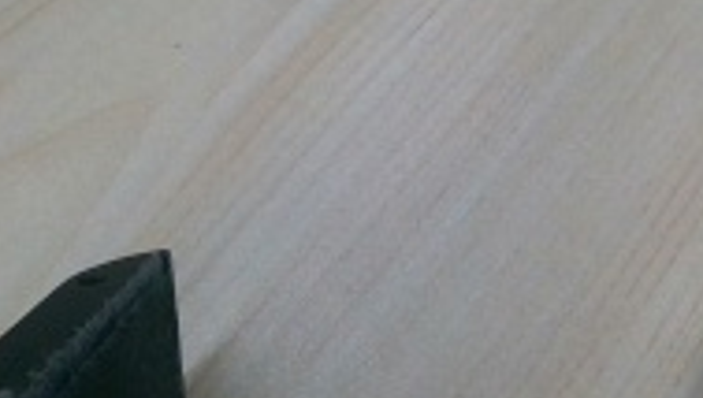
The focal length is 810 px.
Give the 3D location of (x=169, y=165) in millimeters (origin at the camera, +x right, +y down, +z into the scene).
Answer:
(-27, -5, 125)

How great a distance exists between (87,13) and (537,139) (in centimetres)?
7.9

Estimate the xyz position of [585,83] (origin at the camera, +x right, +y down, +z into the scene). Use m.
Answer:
(0.037, -0.018, 0.127)

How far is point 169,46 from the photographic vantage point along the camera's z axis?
13.7 centimetres

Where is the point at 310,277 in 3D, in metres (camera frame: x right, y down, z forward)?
(-0.005, 0.011, 0.113)

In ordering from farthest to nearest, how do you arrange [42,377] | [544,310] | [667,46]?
[667,46]
[544,310]
[42,377]

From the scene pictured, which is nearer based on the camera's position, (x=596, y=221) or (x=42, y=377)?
(x=42, y=377)

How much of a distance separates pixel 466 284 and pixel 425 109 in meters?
0.031

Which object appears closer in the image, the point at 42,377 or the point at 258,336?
the point at 42,377

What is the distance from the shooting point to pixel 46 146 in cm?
12.8

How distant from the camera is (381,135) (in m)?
0.125

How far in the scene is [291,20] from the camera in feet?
0.455

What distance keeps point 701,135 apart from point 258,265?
0.070 meters

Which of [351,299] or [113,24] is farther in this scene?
[113,24]

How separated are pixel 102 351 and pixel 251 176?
5.3 centimetres

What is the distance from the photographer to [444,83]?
129 millimetres

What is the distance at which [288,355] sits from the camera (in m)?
0.108

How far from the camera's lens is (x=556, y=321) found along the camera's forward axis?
0.351ft

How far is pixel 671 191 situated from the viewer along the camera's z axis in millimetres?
116

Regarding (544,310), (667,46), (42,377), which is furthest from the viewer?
(667,46)

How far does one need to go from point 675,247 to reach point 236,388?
0.064 metres

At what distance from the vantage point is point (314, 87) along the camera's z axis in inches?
5.15

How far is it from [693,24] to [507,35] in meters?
0.032
